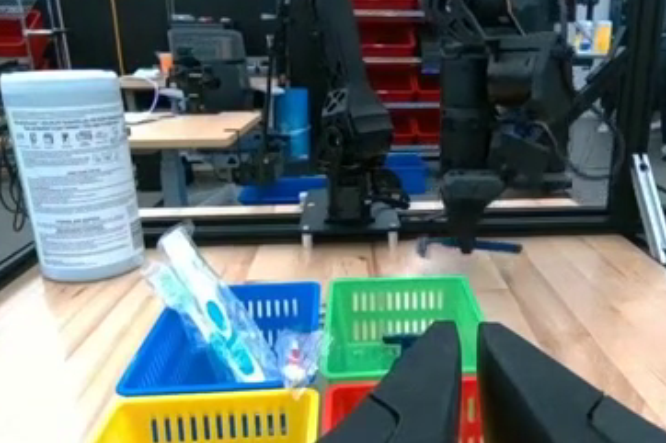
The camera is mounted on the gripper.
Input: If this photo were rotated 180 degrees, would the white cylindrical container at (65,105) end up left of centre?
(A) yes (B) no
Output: B
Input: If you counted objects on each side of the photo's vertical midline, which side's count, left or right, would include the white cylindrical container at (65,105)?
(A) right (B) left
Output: B
